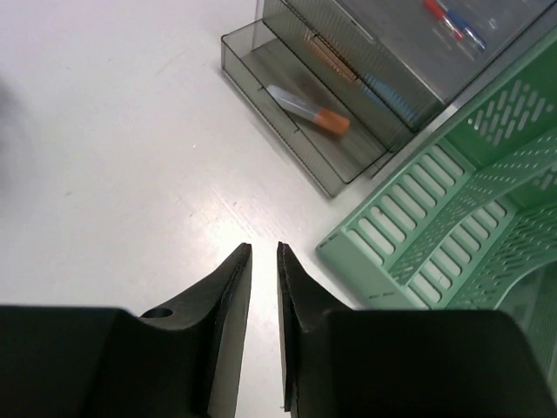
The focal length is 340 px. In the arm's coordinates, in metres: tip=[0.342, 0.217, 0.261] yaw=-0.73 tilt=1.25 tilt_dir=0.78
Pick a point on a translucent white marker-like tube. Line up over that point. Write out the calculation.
Translucent white marker-like tube: at (327, 119)
Spot straight below the gripper: (233, 306)
Offset right in the picture ~ 0.106 m
Offset up in the picture ~ 0.233 m
Picture right, in the arm's axes = (cos(yaw), sin(yaw)) = (cos(-0.73), sin(-0.73)) = (0.745, -0.667)
Picture up, in the arm's axes = (-sin(yaw), cos(yaw)) = (0.667, 0.745)
Move = offset right * picture right + offset up * picture up = 0.106 * (0.745, -0.667) + 0.233 * (0.667, 0.745) = (0.234, 0.103) m
Goal = tip + move = (0.342, 0.217) + (0.234, 0.103) = (0.576, 0.320) m
Distance to move = sqrt(0.234**2 + 0.103**2) = 0.256 m
Lined up before moving (within 0.02 m)? 0.256 >= 0.02, so no
